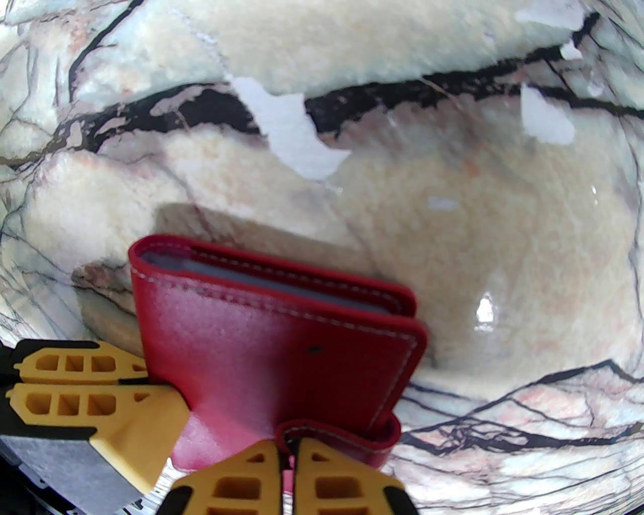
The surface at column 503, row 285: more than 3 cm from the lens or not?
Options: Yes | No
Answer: Yes
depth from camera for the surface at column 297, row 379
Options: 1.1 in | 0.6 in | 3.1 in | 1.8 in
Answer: 3.1 in
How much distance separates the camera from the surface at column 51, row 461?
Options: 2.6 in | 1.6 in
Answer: 2.6 in
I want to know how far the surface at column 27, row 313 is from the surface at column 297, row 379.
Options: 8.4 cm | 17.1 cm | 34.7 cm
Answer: 17.1 cm
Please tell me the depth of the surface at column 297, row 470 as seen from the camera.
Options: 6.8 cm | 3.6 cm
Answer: 6.8 cm
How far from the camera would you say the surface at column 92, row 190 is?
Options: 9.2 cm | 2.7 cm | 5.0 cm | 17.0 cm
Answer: 9.2 cm
